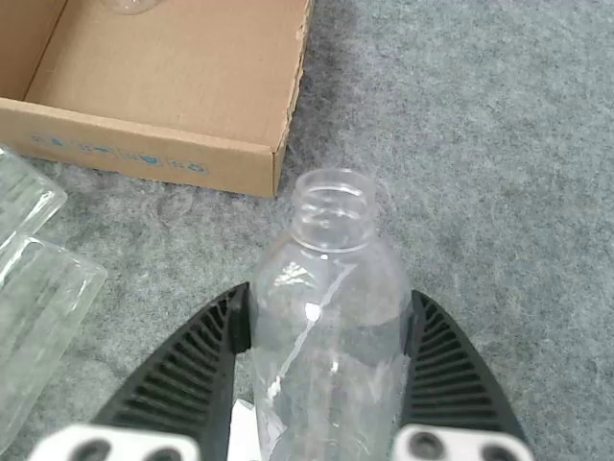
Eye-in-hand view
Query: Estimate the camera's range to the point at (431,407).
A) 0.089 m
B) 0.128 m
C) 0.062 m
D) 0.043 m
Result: A
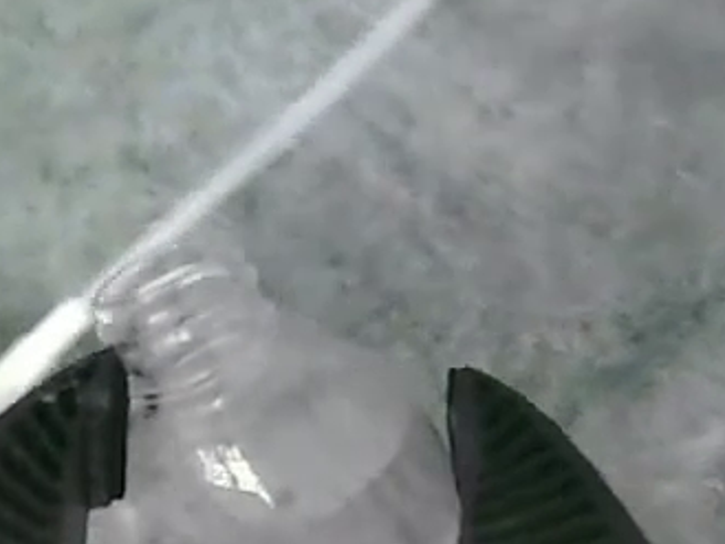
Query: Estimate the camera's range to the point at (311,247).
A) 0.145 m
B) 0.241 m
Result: A
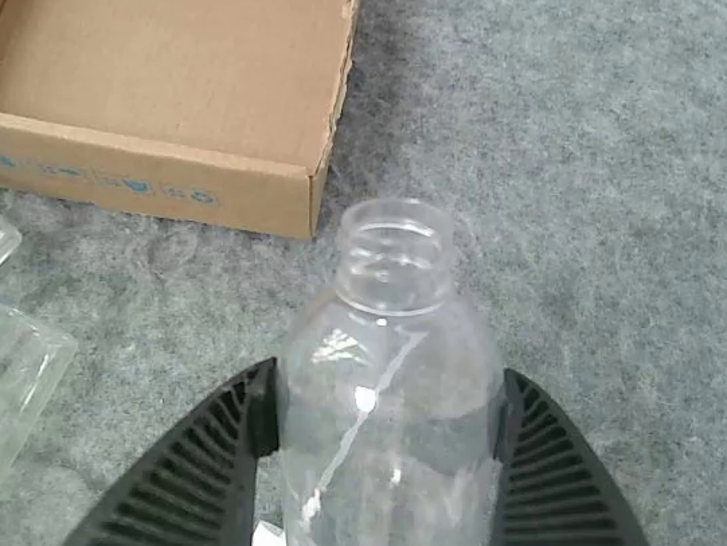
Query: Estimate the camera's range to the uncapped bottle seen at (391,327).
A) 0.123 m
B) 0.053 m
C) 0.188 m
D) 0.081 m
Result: A
